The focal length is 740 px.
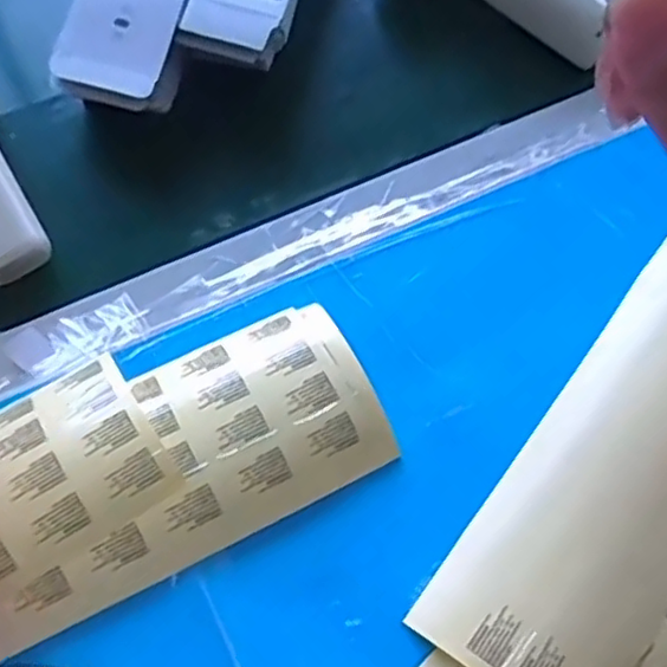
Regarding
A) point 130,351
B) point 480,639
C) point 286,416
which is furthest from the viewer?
point 130,351

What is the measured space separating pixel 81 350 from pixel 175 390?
69 millimetres

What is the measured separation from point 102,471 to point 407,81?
316mm

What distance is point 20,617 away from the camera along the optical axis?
12.59 inches

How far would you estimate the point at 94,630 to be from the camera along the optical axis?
1.074ft

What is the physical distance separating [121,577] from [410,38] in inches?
15.38

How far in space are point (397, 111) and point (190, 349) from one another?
0.676 feet

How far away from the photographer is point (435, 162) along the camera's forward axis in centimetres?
43.9

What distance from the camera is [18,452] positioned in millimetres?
342

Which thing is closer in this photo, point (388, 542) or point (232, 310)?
point (388, 542)

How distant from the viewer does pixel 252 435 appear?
35.1 centimetres

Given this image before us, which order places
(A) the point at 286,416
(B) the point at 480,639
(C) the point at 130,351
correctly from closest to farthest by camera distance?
1. (B) the point at 480,639
2. (A) the point at 286,416
3. (C) the point at 130,351

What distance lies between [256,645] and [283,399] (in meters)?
0.12

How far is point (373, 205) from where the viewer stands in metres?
0.44

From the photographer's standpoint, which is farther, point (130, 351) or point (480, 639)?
point (130, 351)

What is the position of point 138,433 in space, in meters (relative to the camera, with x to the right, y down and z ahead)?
(-0.091, 0.047, 0.343)

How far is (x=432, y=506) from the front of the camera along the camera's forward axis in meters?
0.37

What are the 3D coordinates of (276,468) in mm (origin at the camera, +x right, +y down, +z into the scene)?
(-27, 65, 350)

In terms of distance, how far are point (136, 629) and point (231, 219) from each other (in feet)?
0.77

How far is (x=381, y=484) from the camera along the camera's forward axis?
36.5 cm

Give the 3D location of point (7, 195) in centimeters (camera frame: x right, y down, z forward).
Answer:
(-18.1, -7.6, 41.5)

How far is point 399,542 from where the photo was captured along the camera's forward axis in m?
0.36

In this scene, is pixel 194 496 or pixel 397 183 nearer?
pixel 194 496
